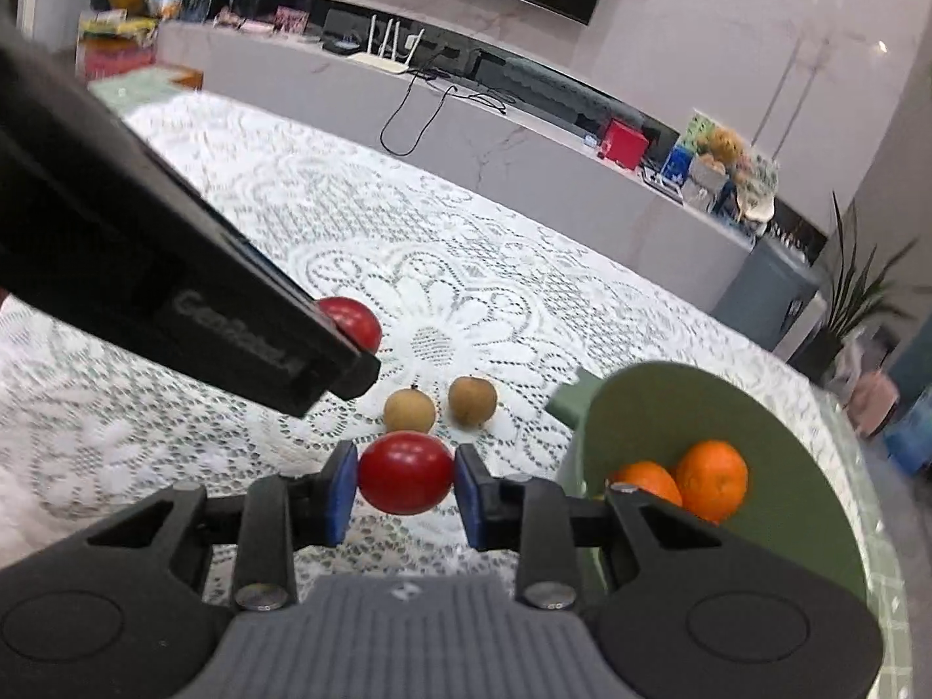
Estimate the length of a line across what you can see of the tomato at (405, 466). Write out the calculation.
Physical size ≈ 2.7 cm
Edge pixels: (405, 431), (405, 515)
Size in pixels = 515 - 431 = 84 px
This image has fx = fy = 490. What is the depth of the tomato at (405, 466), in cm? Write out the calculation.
Distance = focal length · physical size / size in pixels = 490 · 2.7 / 84 = 15.8 cm
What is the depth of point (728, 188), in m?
1.371
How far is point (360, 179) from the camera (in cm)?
47.3
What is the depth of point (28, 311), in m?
0.229
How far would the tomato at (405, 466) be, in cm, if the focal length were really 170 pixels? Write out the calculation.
Distance = focal length · physical size / size in pixels = 170 · 2.7 / 84 = 5.5 cm
